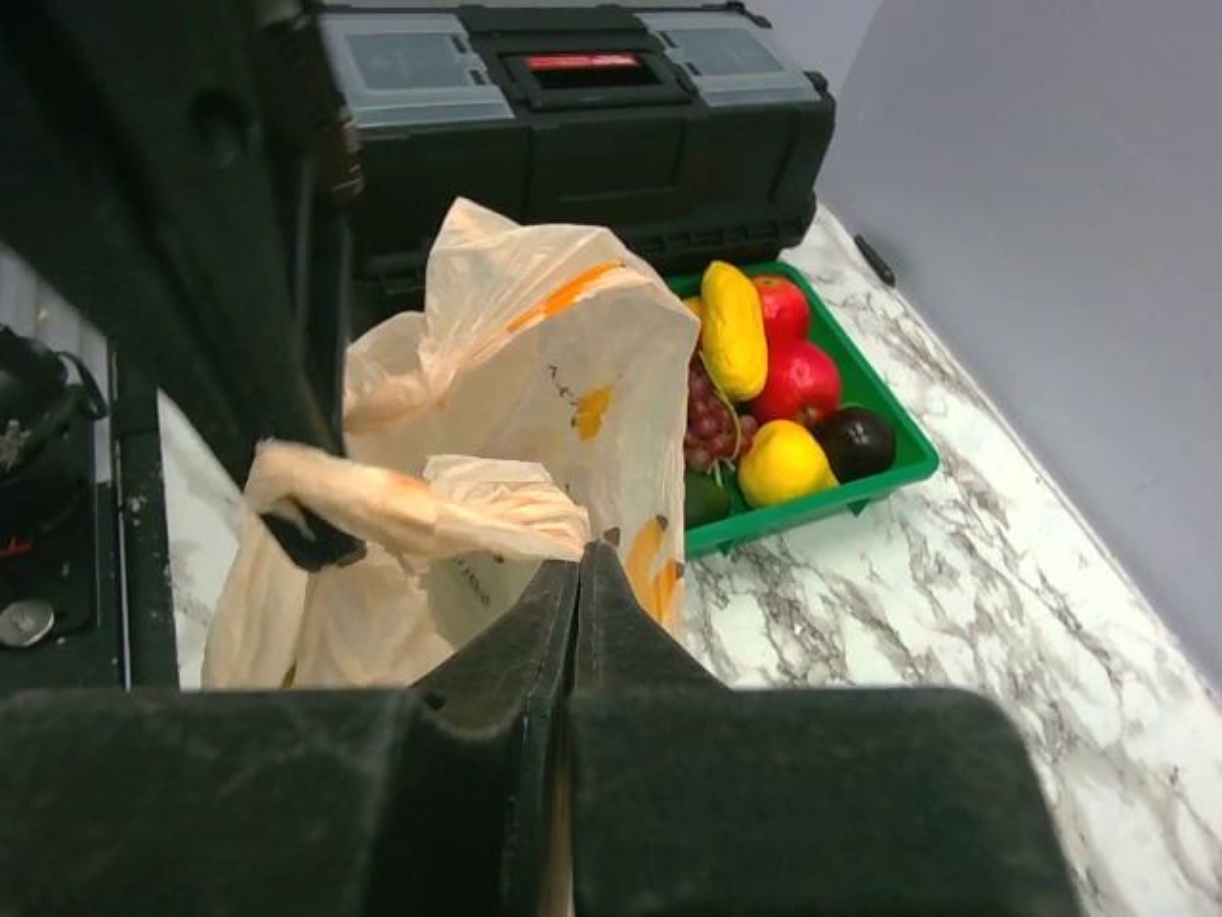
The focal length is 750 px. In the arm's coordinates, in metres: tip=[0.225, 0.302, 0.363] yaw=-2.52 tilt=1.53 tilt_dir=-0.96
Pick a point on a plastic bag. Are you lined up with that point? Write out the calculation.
Plastic bag: pixel (541, 363)
Where the gripper would land, going straight down: (478, 869)
Error right in the image ≈ -0.010 m (measured parallel to the ground, though from here the point appears right of the landing spot)
Error up in the image ≈ 0.071 m
Image right, in the arm's axes = (cos(yaw), sin(yaw)) = (cos(-2.52), sin(-2.52)) = (-0.813, -0.582)
Image up, in the arm's axes = (-sin(yaw), cos(yaw)) = (0.582, -0.813)
Move = error right × image right + error up × image up = -0.010 × (-0.813, -0.582) + 0.071 × (0.582, -0.813) = (0.049, -0.052) m
New position = tip + move = (0.225, 0.302) + (0.049, -0.052) = (0.274, 0.250) m
Length of the move = √(0.049² + (-0.052)²) = 0.071 m
Lined up (within 0.02 m)? 0.071 ≥ 0.02, so no
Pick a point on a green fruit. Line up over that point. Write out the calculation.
Green fruit: pixel (707, 501)
Where the gripper would land, going straight down: (478, 869)
Error right in the image ≈ 0.134 m
Error up in the image ≈ 0.228 m
Image right, in the arm's axes = (cos(yaw), sin(yaw)) = (cos(-2.52), sin(-2.52)) = (-0.813, -0.582)
Image up, in the arm's axes = (-sin(yaw), cos(yaw)) = (0.582, -0.813)
Move = error right × image right + error up × image up = 0.134 × (-0.813, -0.582) + 0.228 × (0.582, -0.813) = (0.024, -0.263) m
New position = tip + move = (0.225, 0.302) + (0.024, -0.263) = (0.249, 0.039) m
Length of the move = √(0.024² + (-0.263)²) = 0.264 m
Lined up to begin with (within 0.02 m)? 0.264 ≥ 0.02, so no
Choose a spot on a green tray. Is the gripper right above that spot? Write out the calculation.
Green tray: pixel (749, 524)
Where the gripper would land, going straight down: (478, 869)
Error right in the image ≈ 0.159 m
Error up in the image ≈ 0.206 m
Image right, in the arm's axes = (cos(yaw), sin(yaw)) = (cos(-2.52), sin(-2.52)) = (-0.813, -0.582)
Image up, in the arm's axes = (-sin(yaw), cos(yaw)) = (0.582, -0.813)
Move = error right × image right + error up × image up = 0.159 × (-0.813, -0.582) + 0.206 × (0.582, -0.813) = (-0.009, -0.260) m
New position = tip + move = (0.225, 0.302) + (-0.009, -0.260) = (0.216, 0.042) m
Length of the move = √((-0.009)² + (-0.260)²) = 0.260 m
Lined up (within 0.02 m)? 0.260 ≥ 0.02, so no
